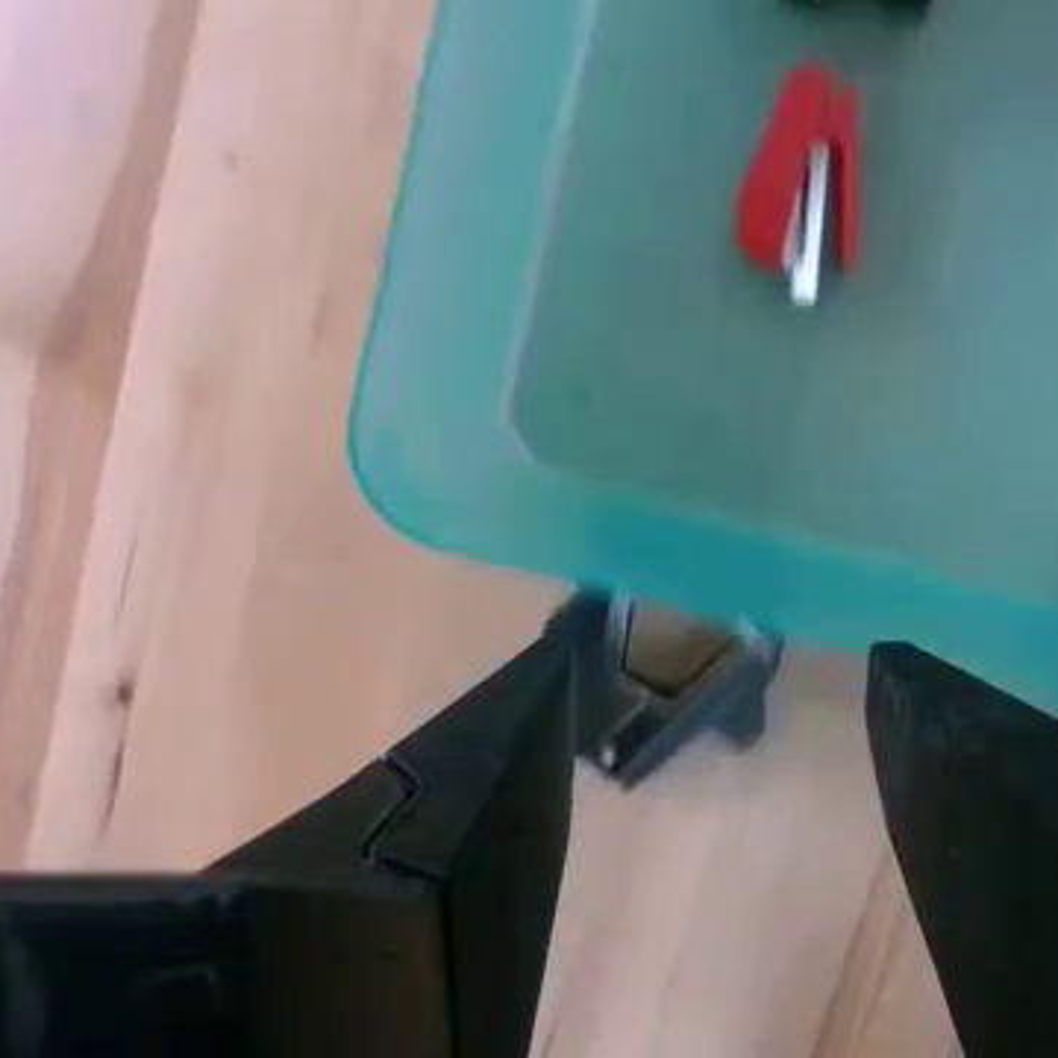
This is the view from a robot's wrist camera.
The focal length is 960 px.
[request] Give your best guess for how wide the small red staple remover is.
[reply] 23 millimeters
[request] Check the length of the small red staple remover.
[reply] 46 millimeters
